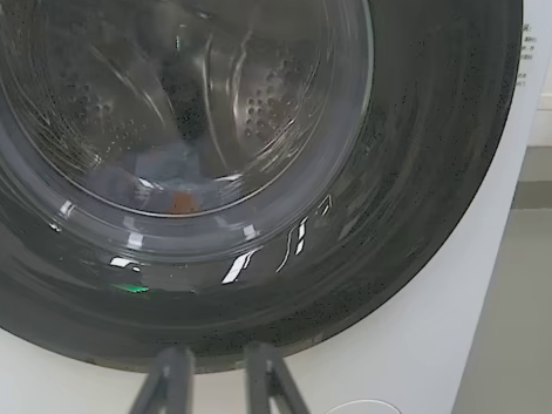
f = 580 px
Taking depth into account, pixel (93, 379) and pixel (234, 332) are 15.5 cm apart.
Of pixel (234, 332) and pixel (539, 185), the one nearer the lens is pixel (234, 332).
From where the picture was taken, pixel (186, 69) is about 43.2 cm away.
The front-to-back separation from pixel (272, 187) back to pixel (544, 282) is 58.6 cm.
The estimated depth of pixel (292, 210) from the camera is 47.3 cm.
